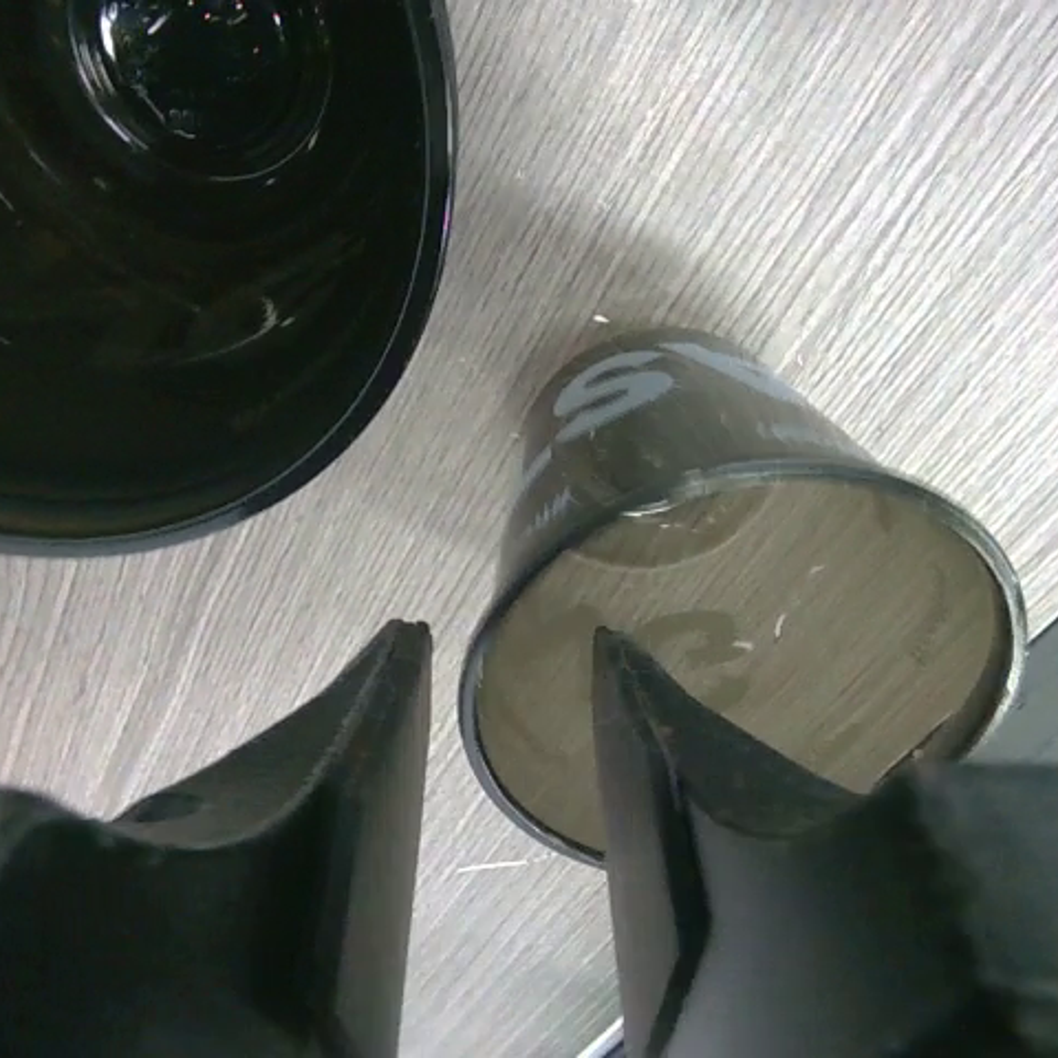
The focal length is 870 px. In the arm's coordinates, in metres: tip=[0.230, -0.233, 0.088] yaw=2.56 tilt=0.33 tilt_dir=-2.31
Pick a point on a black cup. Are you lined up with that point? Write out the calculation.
Black cup: pixel (133, 232)
Going straight down, the gripper lands at: (495, 449)
Error right in the picture ≈ -0.063 m
Error up in the picture ≈ 0.061 m
Picture right, in the arm's axes = (cos(yaw), sin(yaw)) = (cos(2.56), sin(2.56)) = (-0.836, 0.549)
Picture up, in the arm's axes = (-sin(yaw), cos(yaw)) = (-0.549, -0.836)
Move = error right × picture right + error up × picture up = -0.063 × (-0.836, 0.549) + 0.061 × (-0.549, -0.836) = (0.019, -0.086) m
Goal = tip + move = (0.230, -0.233) + (0.019, -0.086) = (0.249, -0.319) m
Distance to move = √(0.019² + (-0.086)²) = 0.088 m
Lined up (within 0.02 m)? 0.088 ≥ 0.02, so no
